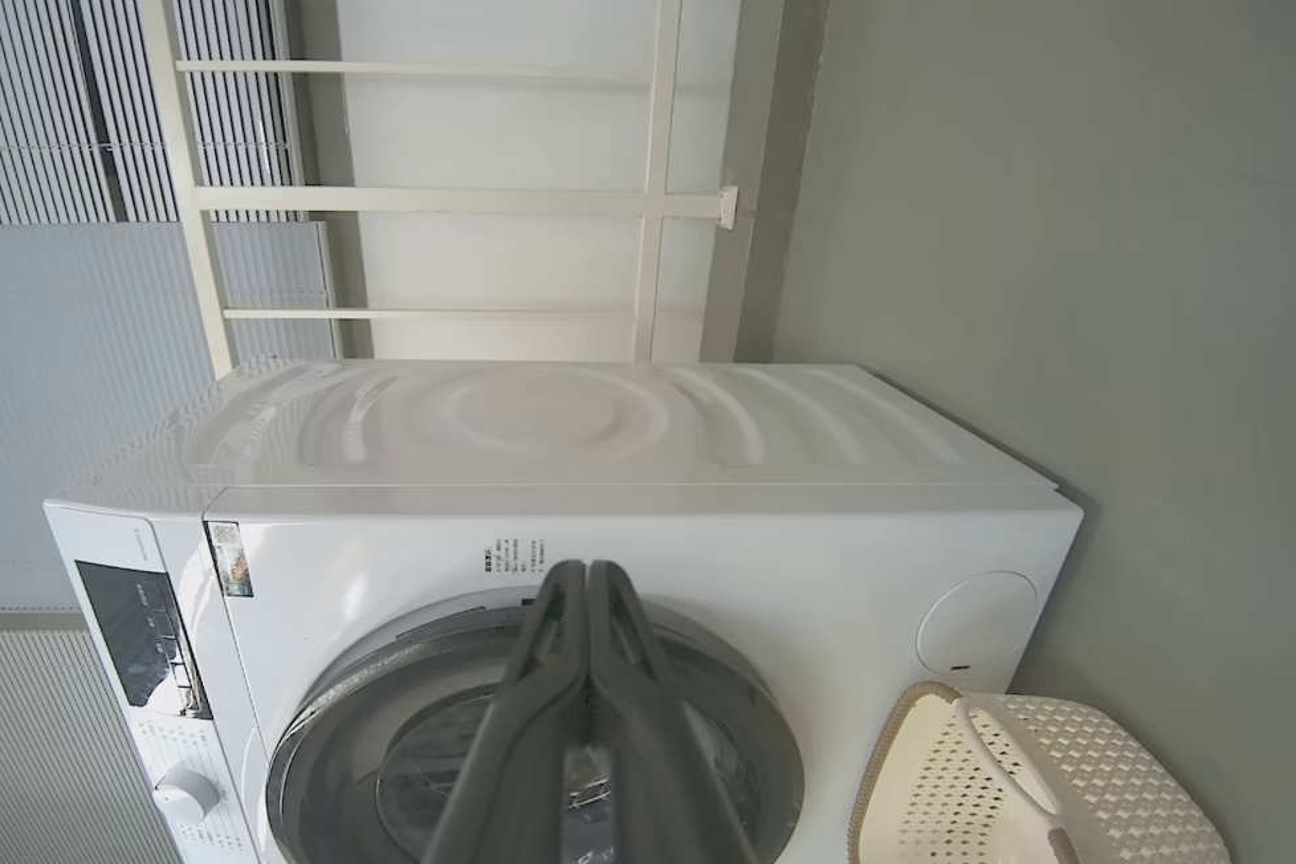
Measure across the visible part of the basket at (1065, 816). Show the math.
Physical span ≈ 27.5 cm
Edge pixels: (854, 816), (1205, 816)
Apparent span = 1205 − 854 = 351 px
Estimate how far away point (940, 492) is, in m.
0.50
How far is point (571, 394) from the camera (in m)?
0.68
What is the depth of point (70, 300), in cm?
126.8
